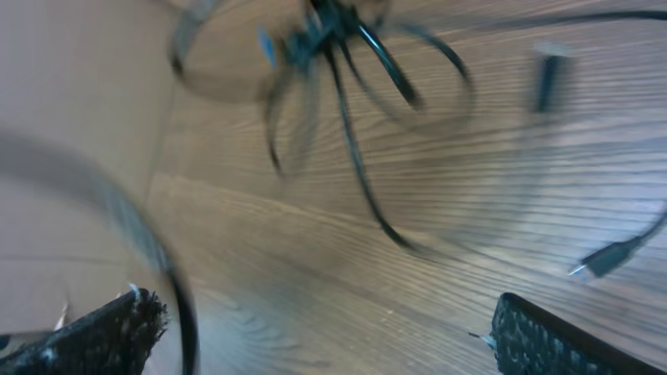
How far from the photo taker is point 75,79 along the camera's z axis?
694 mm

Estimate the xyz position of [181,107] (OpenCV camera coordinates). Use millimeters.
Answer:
(-346, -182, 784)

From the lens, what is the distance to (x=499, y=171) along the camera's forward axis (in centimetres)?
29.5

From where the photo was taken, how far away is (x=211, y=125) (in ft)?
2.189

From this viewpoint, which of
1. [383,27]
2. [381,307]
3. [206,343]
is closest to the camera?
[381,307]

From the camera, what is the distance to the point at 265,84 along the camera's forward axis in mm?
570

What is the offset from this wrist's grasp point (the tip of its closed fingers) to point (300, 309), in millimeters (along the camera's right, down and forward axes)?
(-37, 117, 320)

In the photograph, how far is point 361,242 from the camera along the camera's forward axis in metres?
0.376

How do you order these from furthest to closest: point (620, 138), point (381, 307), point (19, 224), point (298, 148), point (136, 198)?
point (136, 198) → point (19, 224) → point (298, 148) → point (381, 307) → point (620, 138)

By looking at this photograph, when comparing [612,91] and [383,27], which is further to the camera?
[383,27]

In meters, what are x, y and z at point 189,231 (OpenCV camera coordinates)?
(-0.269, 0.087, 0.642)

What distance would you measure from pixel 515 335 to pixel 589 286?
0.210 meters

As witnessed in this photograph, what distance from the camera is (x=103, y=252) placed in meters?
0.770

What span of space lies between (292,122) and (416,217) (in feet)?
0.816

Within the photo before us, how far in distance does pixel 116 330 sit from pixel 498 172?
29.8cm

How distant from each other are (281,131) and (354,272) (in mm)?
247

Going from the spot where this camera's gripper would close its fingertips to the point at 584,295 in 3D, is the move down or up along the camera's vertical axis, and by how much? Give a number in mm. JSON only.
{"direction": "down", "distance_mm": 44}

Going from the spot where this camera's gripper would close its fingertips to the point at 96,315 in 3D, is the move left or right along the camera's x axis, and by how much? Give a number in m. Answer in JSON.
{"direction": "left", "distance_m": 0.052}

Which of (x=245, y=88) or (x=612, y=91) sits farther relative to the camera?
(x=245, y=88)

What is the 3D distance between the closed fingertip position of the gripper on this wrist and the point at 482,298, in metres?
0.237

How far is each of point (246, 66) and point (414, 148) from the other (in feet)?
1.328

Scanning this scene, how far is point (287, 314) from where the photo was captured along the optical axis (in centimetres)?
42.8

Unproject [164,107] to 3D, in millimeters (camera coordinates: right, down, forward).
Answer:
(-413, -195, 836)

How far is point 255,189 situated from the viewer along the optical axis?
0.526 meters

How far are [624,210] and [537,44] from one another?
15.7 centimetres

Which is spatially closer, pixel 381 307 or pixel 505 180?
pixel 505 180

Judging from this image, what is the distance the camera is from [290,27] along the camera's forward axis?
55.5 centimetres
